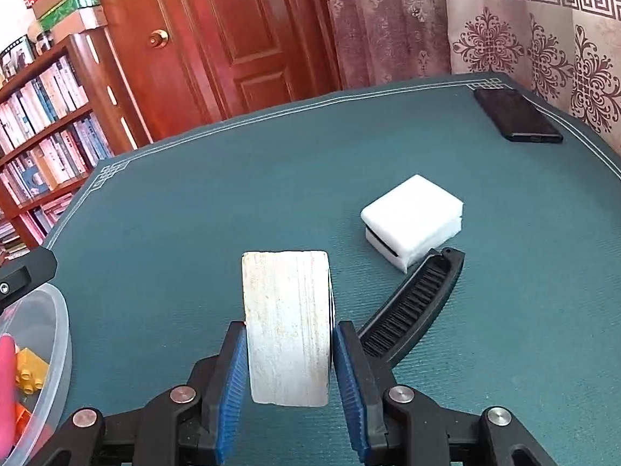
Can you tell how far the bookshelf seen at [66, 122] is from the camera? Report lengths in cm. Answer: I'd say 100.3 cm.
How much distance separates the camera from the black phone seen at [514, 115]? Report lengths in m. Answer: Approximately 0.312 m.
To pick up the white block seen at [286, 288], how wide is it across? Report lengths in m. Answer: Just about 0.030 m.
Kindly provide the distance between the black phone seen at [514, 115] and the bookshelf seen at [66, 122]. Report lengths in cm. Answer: The distance is about 135.6 cm.
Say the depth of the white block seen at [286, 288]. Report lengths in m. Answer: About 0.112 m from the camera.
